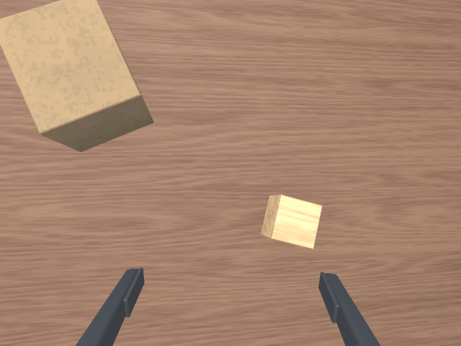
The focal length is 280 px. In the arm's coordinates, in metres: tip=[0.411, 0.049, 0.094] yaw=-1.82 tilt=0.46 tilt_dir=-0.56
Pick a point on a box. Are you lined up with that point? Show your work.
Box: pixel (73, 73)
Where the gripper would land: (210, 237)
Offset right in the image ≈ -0.101 m
Offset up in the image ≈ 0.116 m
Image right, in the arm's axes = (cos(yaw), sin(yaw)) = (cos(-1.82), sin(-1.82)) = (-0.247, -0.969)
Image up, in the arm's axes = (-sin(yaw), cos(yaw)) = (0.969, -0.247)
Move = offset right × image right + offset up × image up = -0.101 × (-0.247, -0.969) + 0.116 × (0.969, -0.247) = (0.137, 0.069) m
Goal = tip + move = (0.411, 0.049) + (0.137, 0.069) = (0.548, 0.118) m
Distance to move = √(0.137² + 0.069²) = 0.153 m
Lined up (within 0.02 m)? 0.153 ≥ 0.02, so no
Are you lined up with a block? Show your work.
Block: pixel (292, 220)
Where the gripper would land: (210, 237)
Offset right in the image ≈ 0.065 m
Offset up in the image ≈ 0.017 m
Image right, in the arm's axes = (cos(yaw), sin(yaw)) = (cos(-1.82), sin(-1.82)) = (-0.247, -0.969)
Image up, in the arm's axes = (-sin(yaw), cos(yaw)) = (0.969, -0.247)
Move = offset right × image right + offset up × image up = 0.065 × (-0.247, -0.969) + 0.017 × (0.969, -0.247) = (0.000, -0.067) m
Goal = tip + move = (0.411, 0.049) + (0.000, -0.067) = (0.411, -0.018) m
Distance to move = √(0.000² + (-0.067)²) = 0.067 m
Lined up (within 0.02 m)? 0.067 ≥ 0.02, so no
